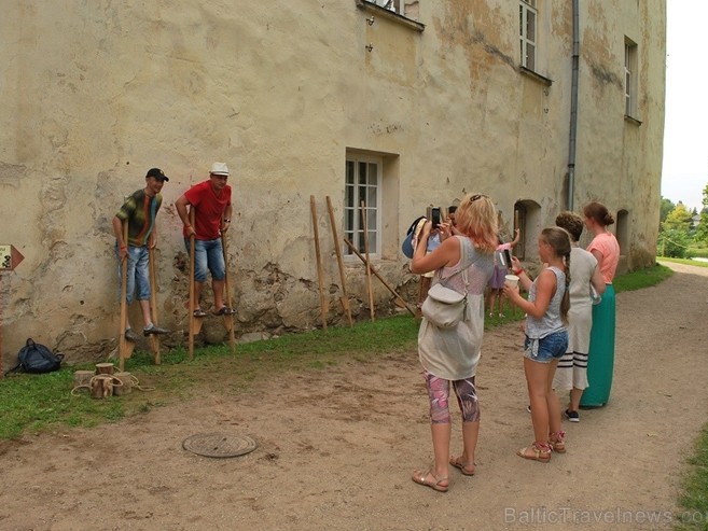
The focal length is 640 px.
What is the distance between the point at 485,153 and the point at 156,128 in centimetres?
652

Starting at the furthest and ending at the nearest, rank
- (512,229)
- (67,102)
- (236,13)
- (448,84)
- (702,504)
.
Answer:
1. (512,229)
2. (448,84)
3. (236,13)
4. (67,102)
5. (702,504)

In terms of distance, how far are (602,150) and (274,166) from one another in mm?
10881

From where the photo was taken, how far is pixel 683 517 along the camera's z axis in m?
3.45

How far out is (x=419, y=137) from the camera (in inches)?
384

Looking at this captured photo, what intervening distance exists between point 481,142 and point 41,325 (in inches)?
310

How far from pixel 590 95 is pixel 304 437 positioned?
509 inches

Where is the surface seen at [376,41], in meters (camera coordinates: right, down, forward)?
(0.32, -3.13, 8.94)

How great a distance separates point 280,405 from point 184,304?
7.05 feet

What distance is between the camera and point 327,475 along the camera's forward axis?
386 cm

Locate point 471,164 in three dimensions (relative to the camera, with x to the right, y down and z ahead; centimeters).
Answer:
(201, -173, 1095)

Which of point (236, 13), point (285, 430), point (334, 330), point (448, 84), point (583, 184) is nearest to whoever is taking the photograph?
point (285, 430)

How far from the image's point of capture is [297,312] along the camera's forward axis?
315 inches

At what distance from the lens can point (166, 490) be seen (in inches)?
139

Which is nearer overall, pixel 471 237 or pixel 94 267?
pixel 471 237

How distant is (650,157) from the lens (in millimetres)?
19130

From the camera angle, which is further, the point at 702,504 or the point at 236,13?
the point at 236,13

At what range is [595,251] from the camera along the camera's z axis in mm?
5194

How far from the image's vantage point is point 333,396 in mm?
5573

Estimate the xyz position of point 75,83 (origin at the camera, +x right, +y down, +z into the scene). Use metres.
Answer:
(-2.57, -1.68, 5.88)

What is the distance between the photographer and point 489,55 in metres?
11.2

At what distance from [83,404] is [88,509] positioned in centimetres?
180

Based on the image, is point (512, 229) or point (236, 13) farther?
point (512, 229)
